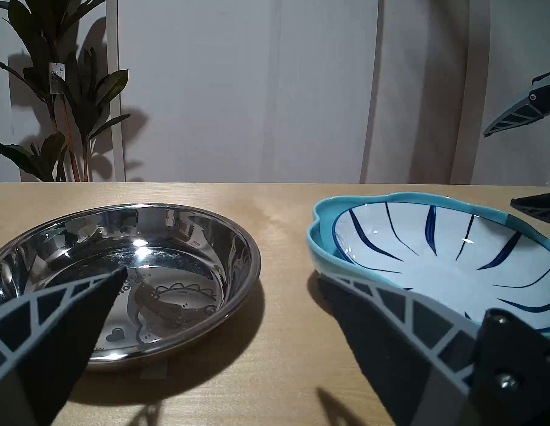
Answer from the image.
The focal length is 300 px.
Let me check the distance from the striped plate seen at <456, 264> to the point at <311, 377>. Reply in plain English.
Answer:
Between the striped plate seen at <456, 264> and the point at <311, 377>, the distance is 19.1 centimeters.
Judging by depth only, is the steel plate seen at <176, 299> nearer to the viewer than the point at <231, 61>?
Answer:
Yes
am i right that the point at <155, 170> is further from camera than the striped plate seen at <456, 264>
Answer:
Yes
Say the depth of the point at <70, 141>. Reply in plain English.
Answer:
The camera sees the point at <70, 141> at a depth of 115.2 centimeters.
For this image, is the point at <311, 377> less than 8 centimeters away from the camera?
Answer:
No
